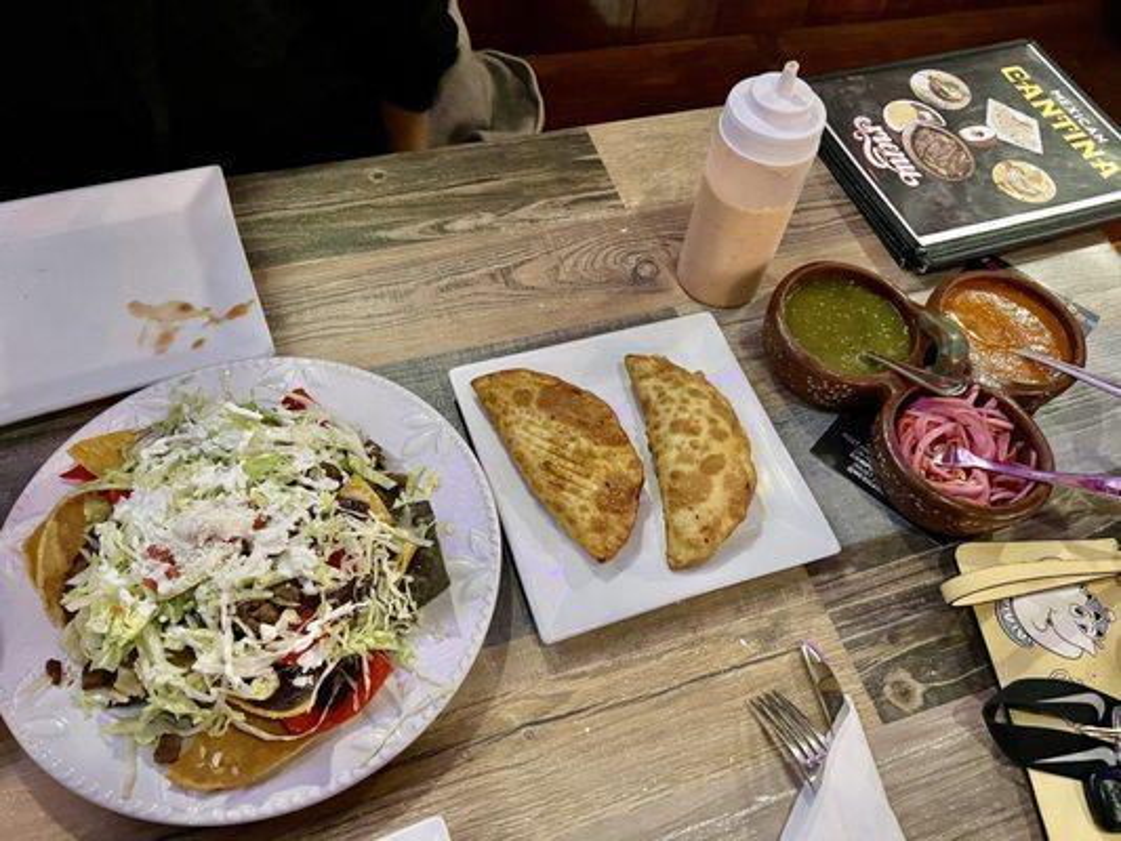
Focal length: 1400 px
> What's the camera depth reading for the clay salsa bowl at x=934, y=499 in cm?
85.2 cm.
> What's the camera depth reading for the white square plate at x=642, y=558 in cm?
83.7 cm.
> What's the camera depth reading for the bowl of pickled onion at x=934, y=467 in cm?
87.5 cm.
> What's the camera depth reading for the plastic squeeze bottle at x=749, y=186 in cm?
90.0 cm.
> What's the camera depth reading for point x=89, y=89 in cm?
96.7 cm.
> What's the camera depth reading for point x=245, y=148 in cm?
107.8 cm.
